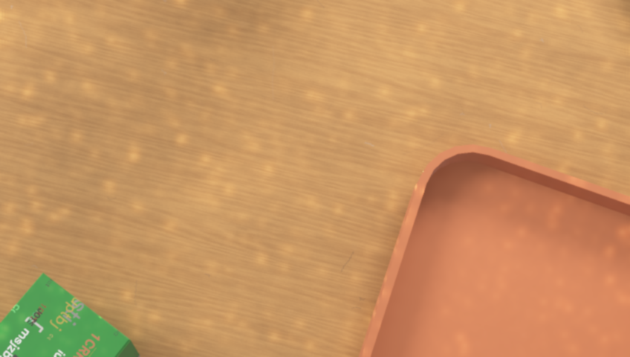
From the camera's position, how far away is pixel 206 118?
70.7cm

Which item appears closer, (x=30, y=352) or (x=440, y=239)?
(x=30, y=352)

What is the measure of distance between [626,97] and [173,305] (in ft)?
1.18

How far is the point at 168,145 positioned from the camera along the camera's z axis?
2.293 ft

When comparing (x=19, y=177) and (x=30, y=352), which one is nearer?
(x=30, y=352)

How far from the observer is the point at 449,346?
66.8 centimetres

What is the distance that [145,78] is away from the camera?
2.339 feet

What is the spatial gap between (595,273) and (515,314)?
65mm

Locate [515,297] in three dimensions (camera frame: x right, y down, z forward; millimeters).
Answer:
(136, 80, 682)

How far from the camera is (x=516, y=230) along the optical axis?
69.7cm

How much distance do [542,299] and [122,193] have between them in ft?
0.97

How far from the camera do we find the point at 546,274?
689 mm

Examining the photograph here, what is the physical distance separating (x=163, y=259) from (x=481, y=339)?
219 mm

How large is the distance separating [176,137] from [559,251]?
277mm

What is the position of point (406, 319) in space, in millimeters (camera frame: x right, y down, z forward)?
(61, 94, 672)

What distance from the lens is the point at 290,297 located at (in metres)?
0.67

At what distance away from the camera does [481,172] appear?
2.323ft

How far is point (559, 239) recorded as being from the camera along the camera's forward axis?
697 mm

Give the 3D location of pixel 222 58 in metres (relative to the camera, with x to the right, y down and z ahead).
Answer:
(-0.066, -0.086, 0.722)

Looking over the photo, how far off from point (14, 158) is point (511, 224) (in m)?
0.34
